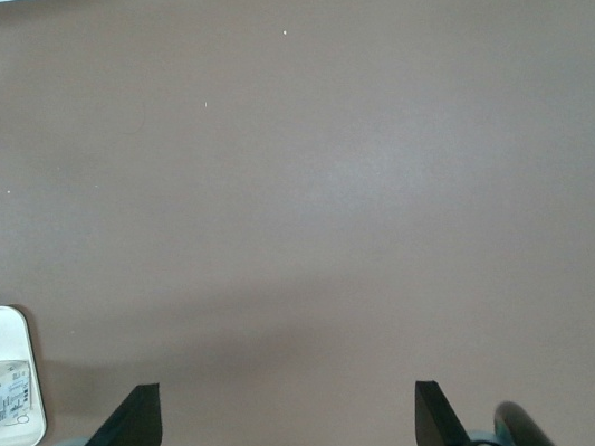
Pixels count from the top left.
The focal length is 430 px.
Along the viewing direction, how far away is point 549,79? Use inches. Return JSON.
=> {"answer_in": 24.1}
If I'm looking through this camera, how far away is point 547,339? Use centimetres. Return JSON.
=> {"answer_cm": 61.7}
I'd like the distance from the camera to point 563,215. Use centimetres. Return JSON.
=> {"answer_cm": 61.4}
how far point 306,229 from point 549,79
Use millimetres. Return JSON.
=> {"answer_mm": 417}
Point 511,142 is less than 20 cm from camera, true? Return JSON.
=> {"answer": false}
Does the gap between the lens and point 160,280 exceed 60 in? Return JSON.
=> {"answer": false}
